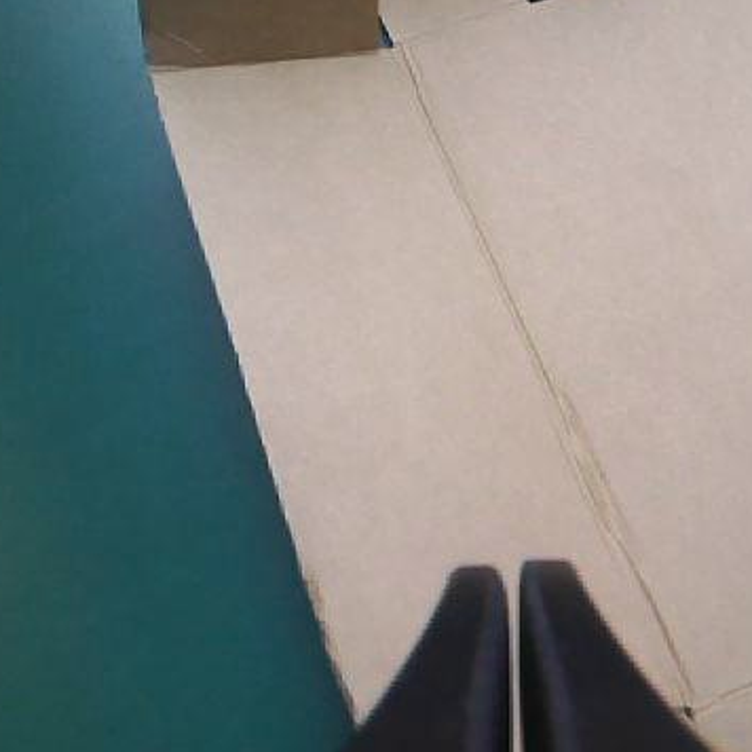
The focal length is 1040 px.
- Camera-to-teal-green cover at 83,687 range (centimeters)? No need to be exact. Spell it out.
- Thirty-three centimetres.
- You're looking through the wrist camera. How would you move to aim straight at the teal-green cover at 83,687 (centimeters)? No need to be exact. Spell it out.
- Left thirteen centimetres, down fourteen centimetres.
